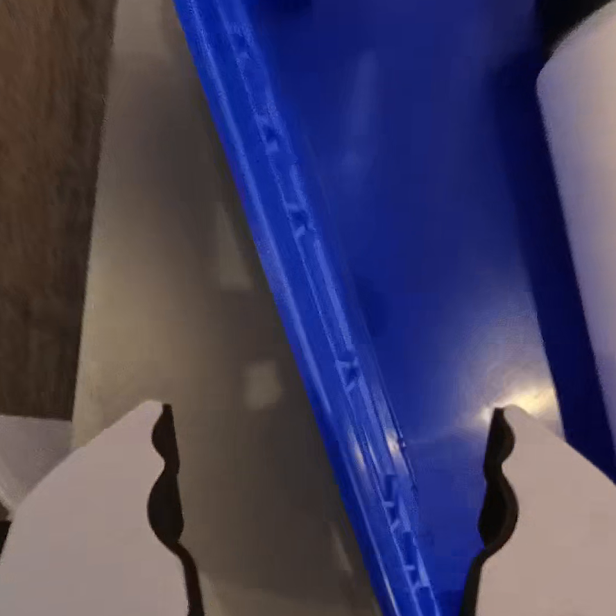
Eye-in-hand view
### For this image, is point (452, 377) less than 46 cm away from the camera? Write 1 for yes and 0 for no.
1

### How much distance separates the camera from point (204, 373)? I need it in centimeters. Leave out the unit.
25.1

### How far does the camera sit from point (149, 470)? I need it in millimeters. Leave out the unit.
97

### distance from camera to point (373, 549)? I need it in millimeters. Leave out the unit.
137

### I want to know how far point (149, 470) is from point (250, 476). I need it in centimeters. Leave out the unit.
16.0

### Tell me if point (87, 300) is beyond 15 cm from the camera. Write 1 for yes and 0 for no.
1

